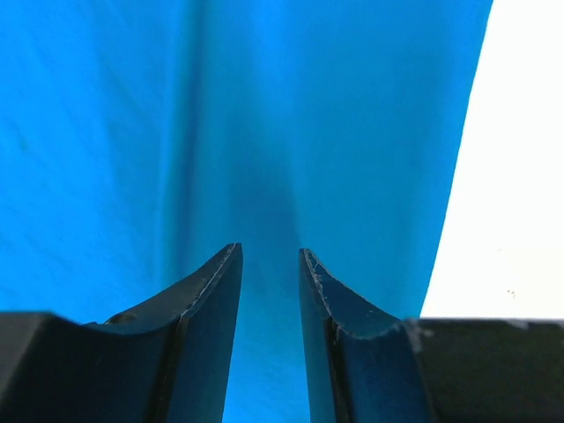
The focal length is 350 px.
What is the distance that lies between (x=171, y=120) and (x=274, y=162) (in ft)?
0.161

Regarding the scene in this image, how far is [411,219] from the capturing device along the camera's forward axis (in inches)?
6.30

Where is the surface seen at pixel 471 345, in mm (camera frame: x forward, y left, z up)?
(33, -18, -12)

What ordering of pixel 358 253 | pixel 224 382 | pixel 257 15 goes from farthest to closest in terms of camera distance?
1. pixel 358 253
2. pixel 257 15
3. pixel 224 382

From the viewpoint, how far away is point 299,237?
0.540ft

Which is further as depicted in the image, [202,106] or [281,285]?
[281,285]

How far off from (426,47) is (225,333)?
0.135 meters

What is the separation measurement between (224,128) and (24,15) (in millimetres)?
95

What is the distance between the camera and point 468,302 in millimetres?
172

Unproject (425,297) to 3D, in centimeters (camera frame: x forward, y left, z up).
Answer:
(17.0, -7.2, -4.0)

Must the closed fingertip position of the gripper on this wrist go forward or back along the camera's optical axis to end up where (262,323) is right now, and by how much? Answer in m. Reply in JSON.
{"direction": "forward", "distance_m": 0.029}

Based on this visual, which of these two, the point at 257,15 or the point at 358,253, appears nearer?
the point at 257,15

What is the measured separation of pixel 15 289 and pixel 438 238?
0.216 metres

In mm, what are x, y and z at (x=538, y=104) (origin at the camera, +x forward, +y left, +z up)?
(146, -110, 47)

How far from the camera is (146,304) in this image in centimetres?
8.4

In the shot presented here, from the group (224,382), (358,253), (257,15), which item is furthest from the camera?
(358,253)

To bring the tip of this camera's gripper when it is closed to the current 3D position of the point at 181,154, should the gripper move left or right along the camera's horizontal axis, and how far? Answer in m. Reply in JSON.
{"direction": "left", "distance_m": 0.039}

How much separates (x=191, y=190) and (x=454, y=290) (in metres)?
0.136

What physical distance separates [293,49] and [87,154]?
0.104 metres

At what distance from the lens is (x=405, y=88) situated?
0.476 ft

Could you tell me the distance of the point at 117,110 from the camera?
0.501 ft

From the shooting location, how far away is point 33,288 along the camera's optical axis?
0.590ft

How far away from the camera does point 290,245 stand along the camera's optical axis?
0.166m

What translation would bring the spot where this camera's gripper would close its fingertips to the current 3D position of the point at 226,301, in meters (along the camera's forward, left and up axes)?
(-0.039, 0.012, -0.010)

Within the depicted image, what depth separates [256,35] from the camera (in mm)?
141

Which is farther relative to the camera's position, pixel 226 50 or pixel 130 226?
pixel 130 226

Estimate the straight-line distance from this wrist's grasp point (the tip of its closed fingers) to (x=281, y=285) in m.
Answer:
0.029
